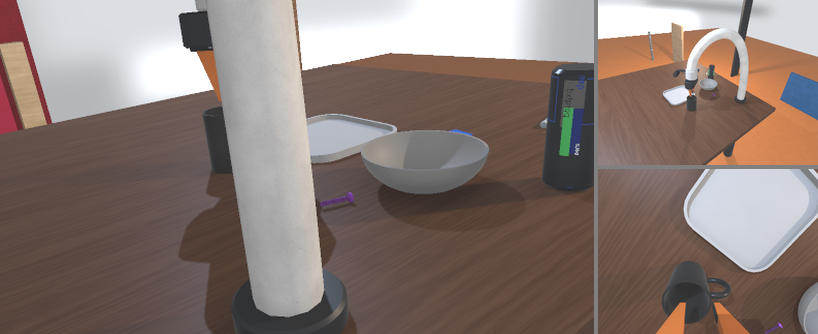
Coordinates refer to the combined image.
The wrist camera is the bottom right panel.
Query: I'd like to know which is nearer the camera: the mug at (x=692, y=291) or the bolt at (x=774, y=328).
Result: the mug
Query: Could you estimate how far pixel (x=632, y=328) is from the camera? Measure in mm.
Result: 252 millimetres
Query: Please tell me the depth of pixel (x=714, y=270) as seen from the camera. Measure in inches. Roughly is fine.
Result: 10 inches
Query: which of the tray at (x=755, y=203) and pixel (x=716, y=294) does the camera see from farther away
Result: the tray at (x=755, y=203)
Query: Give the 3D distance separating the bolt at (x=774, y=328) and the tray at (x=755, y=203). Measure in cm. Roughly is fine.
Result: 27 centimetres
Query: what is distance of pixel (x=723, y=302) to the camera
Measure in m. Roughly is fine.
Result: 0.26 metres
